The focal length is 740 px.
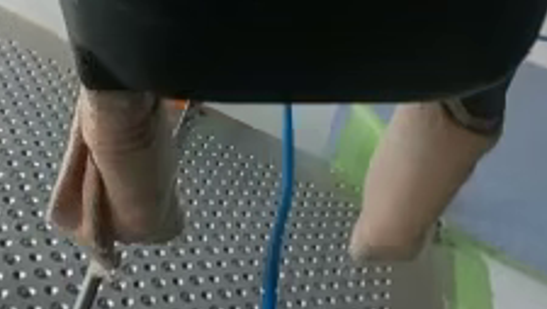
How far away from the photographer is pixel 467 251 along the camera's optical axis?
0.672m

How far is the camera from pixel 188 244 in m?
0.501

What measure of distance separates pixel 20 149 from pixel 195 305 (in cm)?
17.8

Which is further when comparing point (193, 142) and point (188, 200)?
point (193, 142)

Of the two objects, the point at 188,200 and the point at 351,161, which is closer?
the point at 188,200

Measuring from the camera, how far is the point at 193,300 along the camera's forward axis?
0.453 metres

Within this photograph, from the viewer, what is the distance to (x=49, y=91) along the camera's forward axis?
61.4 centimetres

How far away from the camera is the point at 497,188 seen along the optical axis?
0.800 meters

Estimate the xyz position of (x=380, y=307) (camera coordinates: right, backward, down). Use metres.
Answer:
(0.077, -0.535, 0.110)

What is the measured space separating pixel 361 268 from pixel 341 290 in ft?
0.145

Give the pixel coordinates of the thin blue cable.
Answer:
(271, 268)

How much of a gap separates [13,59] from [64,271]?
27.4 cm

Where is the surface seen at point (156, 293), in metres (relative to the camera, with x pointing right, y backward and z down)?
(-0.071, -0.444, 0.084)

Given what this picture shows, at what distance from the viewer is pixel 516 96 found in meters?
1.046

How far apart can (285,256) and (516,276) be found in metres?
0.251

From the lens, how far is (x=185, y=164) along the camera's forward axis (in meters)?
0.594

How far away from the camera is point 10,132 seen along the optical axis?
534mm
